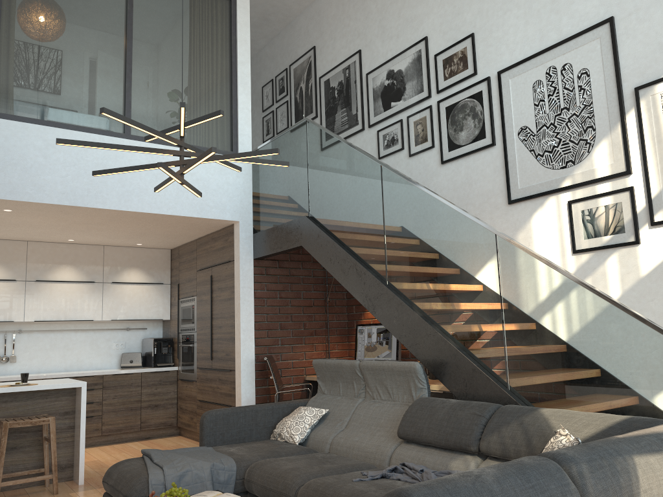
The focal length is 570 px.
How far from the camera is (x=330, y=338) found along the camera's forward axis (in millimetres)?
6506

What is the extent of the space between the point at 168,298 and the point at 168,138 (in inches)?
198

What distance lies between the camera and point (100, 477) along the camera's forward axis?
16.7 feet

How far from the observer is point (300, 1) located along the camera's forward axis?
25.2 feet

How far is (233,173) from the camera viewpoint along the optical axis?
609 cm

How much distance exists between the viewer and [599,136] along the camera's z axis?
422cm

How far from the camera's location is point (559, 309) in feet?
10.3

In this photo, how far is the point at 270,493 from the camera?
329cm

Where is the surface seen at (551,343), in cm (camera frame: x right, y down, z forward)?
(122, 53, 317)

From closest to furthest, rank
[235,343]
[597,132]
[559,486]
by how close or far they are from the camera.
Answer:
1. [559,486]
2. [597,132]
3. [235,343]

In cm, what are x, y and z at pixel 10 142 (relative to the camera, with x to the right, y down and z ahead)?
(-274, -91, 491)

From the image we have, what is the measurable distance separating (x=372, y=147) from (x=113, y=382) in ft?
13.5

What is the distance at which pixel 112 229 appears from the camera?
626cm

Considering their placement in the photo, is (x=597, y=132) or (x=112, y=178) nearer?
(x=597, y=132)

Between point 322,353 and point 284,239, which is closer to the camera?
point 284,239

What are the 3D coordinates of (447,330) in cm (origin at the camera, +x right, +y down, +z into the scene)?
(77, 54, 382)

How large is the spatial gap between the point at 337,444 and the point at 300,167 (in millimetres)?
2646

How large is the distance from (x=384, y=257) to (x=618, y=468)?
2.62m

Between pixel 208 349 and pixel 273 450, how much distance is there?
109 inches

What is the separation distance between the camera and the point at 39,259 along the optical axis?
6.80 m

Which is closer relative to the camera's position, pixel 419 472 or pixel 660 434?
pixel 660 434

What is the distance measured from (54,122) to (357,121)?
3209 mm

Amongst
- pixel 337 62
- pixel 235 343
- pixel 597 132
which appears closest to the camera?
pixel 597 132
